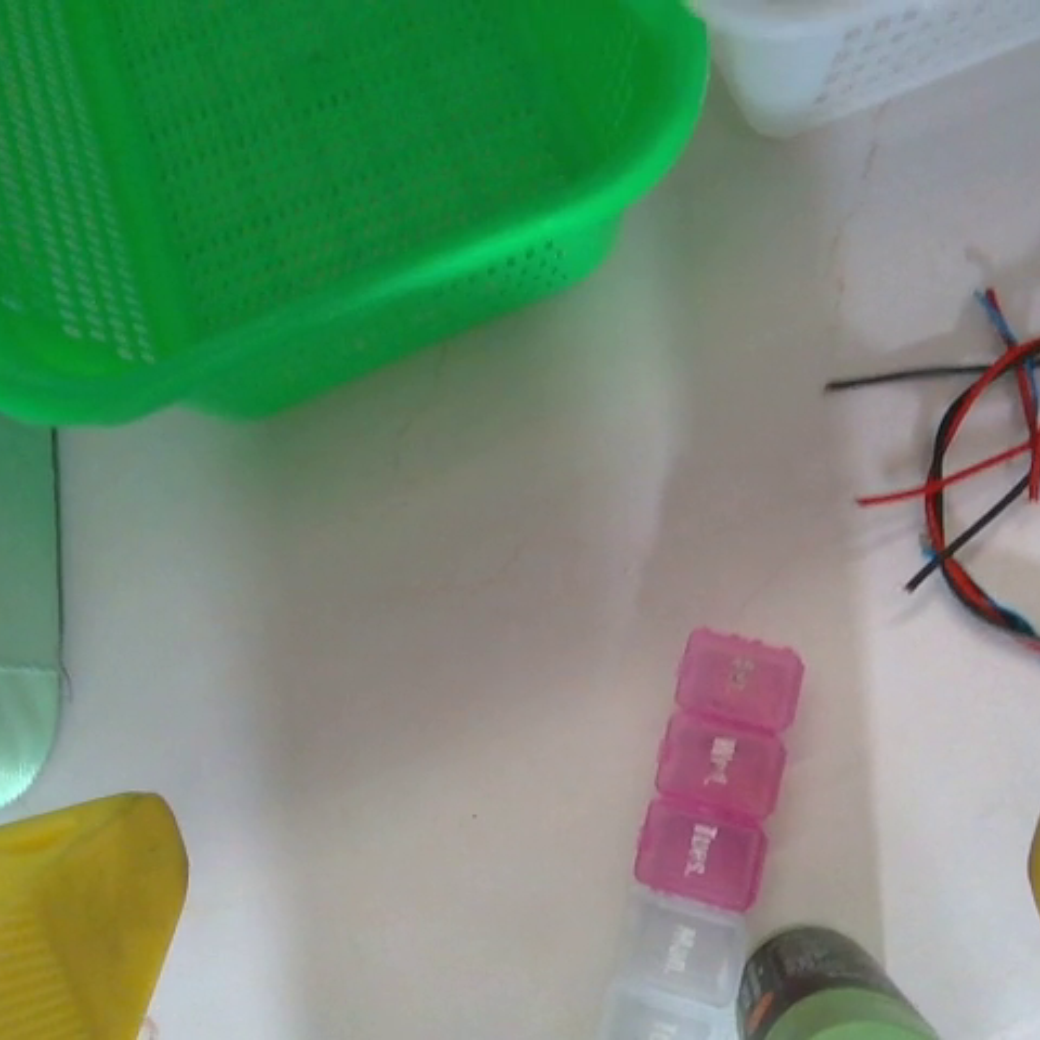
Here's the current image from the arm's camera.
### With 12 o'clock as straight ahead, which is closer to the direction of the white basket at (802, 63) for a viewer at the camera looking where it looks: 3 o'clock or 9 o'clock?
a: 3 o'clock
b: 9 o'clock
a

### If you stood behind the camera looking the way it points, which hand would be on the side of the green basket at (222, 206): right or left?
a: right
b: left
b

